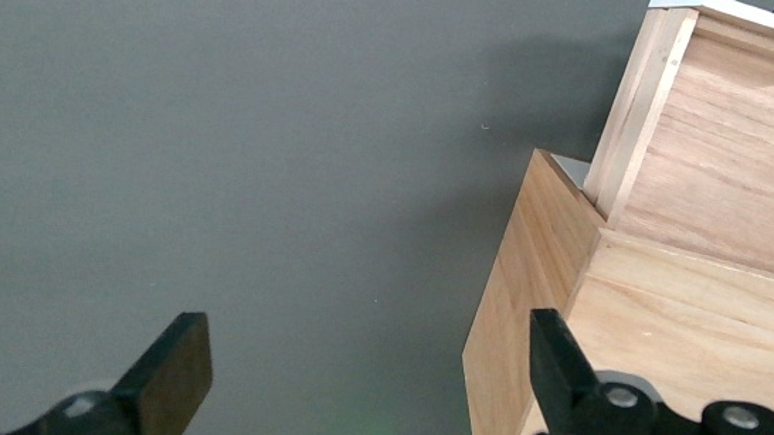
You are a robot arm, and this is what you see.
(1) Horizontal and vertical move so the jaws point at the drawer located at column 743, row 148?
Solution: 280 mm right, 31 mm up.
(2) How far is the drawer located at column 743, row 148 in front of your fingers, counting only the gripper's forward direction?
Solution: 278 mm.
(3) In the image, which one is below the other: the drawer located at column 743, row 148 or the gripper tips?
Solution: The gripper tips.
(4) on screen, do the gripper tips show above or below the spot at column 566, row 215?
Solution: Below.
